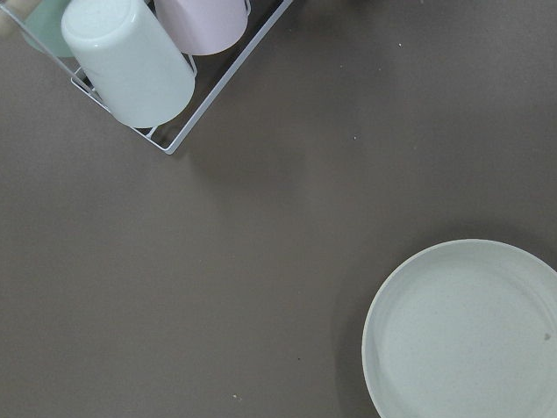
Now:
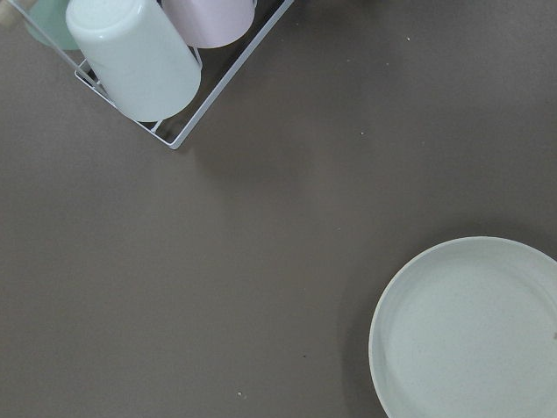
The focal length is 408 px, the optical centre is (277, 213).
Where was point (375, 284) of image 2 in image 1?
[369, 287]
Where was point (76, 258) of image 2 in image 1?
[73, 263]
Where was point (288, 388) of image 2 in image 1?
[283, 390]
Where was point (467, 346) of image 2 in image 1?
[459, 347]
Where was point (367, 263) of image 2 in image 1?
[361, 265]
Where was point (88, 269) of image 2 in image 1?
[84, 273]
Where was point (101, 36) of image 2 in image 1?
[95, 44]
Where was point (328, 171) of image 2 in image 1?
[321, 175]
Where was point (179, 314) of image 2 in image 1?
[175, 318]
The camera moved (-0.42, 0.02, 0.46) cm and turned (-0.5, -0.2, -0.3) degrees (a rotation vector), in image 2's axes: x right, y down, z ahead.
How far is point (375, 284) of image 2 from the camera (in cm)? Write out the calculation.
In image 1: (369, 287)
Lens distortion: small
Corrected for the turn = (369, 287) rotated by (0.5, 0.2, 0.3) degrees = (370, 284)
Disparity in x = 370 - 375 = -5 px, too small to triangulate
Estimated depth ≈ 38.2 cm
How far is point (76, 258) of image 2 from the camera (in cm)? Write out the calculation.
In image 1: (73, 263)
Lens distortion: small
Corrected for the turn = (73, 263) rotated by (0.5, 0.2, 0.3) degrees = (75, 258)
Disparity in x = 75 - 76 = -1 px, too small to triangulate
Estimated depth ≈ 40.2 cm
